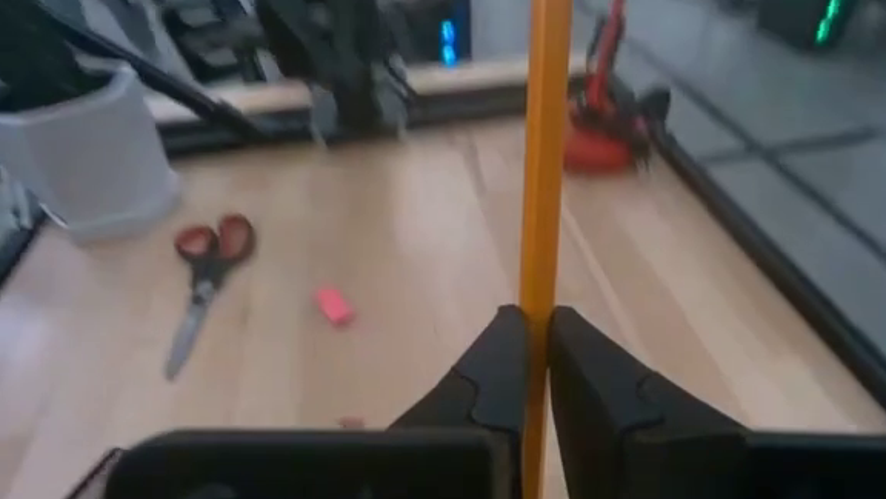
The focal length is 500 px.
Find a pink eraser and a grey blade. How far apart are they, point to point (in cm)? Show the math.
Pink eraser: pixel (331, 304), depth ~ 44.8 cm
Grey blade: pixel (191, 325), depth ~ 43.6 cm
Offset across the image ~ 12.1 cm
Depth offset = 44.8 - 43.6 = 1.2 cm
Straight-line distance = sqrt(offset across the image**2 + depth offset**2) = sqrt(12.1**2 + 1.2**2) = 12.2 cm
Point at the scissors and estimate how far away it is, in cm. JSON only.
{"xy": [213, 250], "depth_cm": 49.4}
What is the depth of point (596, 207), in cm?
55.6
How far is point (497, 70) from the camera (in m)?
0.79
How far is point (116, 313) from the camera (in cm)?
44.9
